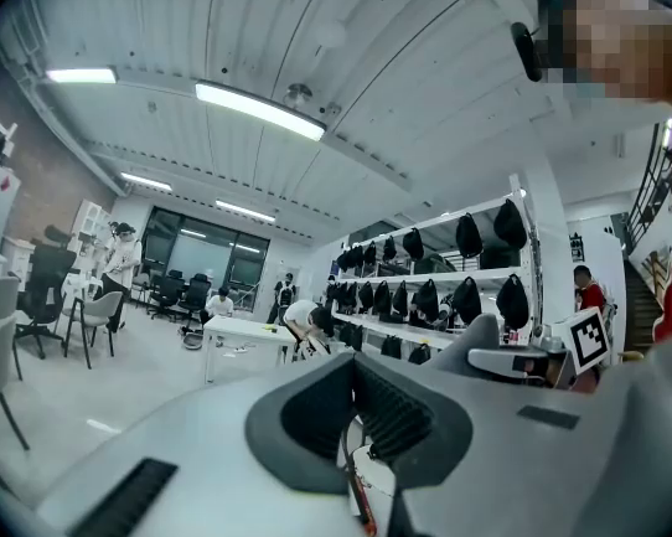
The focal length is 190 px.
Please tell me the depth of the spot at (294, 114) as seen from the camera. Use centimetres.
I'd say 124.0 centimetres.
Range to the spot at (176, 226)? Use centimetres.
383.9 centimetres, roughly.
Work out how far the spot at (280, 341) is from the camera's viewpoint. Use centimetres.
Its depth is about 161.3 centimetres.
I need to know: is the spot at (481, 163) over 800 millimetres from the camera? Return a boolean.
true
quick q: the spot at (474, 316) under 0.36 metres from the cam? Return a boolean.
false
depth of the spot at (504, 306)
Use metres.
It's about 0.670 metres away.
